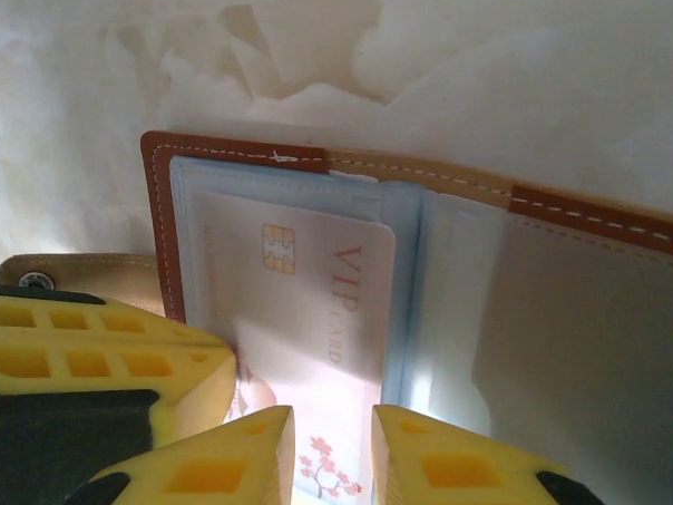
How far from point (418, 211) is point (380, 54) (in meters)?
0.03

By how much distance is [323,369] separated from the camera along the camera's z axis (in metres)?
0.11

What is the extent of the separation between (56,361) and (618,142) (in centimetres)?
11.2

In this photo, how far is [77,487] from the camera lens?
7.3 centimetres

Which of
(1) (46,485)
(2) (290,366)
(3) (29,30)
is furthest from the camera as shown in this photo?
(3) (29,30)

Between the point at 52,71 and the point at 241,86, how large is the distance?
7.2 cm

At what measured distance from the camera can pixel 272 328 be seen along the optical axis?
11.2 cm

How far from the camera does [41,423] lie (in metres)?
0.07

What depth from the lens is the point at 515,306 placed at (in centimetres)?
9.2

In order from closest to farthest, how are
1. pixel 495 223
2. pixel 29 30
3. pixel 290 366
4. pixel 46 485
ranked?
pixel 46 485 < pixel 495 223 < pixel 290 366 < pixel 29 30

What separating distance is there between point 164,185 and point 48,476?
0.252 feet

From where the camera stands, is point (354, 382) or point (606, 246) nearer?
point (606, 246)

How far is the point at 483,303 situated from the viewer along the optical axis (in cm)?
9.5

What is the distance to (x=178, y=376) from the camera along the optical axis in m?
0.09

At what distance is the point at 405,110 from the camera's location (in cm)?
9.3

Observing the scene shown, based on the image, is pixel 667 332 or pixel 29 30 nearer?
pixel 667 332

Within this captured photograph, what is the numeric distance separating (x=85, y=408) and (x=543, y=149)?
3.73 inches

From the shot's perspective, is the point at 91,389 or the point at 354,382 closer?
the point at 91,389

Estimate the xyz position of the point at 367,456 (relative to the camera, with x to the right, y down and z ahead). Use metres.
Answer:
(0.008, 0.052, 0.110)

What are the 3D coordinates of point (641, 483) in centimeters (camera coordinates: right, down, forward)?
(6.3, 4.8, 8.9)

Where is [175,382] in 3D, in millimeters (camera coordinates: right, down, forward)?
(-34, 27, 90)

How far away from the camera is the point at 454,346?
10.1cm

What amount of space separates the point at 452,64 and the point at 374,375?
0.07 meters
